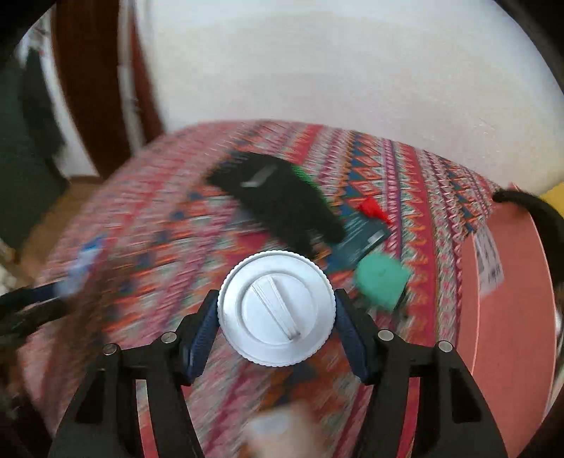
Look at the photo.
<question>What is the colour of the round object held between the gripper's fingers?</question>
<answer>White</answer>
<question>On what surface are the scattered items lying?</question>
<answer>A patterned rug</answer>
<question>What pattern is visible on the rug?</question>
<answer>Striped</answer>
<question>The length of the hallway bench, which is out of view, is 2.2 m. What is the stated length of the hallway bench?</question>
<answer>2.2 m</answer>
<question>What width must the gripper clear to close on the round white lid at 277,308?</question>
<answer>0.05 m</answer>
